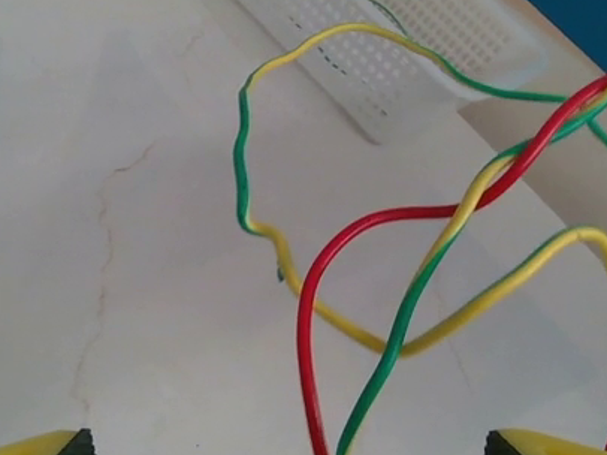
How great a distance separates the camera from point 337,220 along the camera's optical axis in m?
0.46

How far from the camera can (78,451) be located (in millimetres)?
86

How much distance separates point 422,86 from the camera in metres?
0.47

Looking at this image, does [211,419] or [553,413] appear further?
[553,413]

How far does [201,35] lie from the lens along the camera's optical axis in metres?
0.52

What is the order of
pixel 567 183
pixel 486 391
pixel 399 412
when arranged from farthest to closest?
1. pixel 567 183
2. pixel 486 391
3. pixel 399 412

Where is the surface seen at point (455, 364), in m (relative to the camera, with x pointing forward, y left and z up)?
(0.425, -0.109, -0.098)

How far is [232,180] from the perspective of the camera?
426 mm

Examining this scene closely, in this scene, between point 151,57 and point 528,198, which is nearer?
point 151,57

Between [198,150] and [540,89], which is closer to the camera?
[198,150]

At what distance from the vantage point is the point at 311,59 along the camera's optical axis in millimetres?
552

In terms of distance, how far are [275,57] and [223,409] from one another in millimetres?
355

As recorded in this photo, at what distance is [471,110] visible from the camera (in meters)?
0.73

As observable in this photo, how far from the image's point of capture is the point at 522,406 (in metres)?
0.43

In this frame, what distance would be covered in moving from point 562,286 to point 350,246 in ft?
0.81

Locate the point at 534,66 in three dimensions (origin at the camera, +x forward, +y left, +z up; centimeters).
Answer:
(59.8, -23.0, 16.0)

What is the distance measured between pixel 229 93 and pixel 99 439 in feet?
1.01

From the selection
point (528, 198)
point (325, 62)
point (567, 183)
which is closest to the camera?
point (325, 62)

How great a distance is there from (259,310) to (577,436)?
0.27m

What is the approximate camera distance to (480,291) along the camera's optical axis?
49.8 centimetres

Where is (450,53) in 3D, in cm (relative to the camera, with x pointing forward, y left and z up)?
(68.4, -16.8, 19.9)

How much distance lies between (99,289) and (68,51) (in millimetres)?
202

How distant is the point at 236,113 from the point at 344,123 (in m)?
0.12
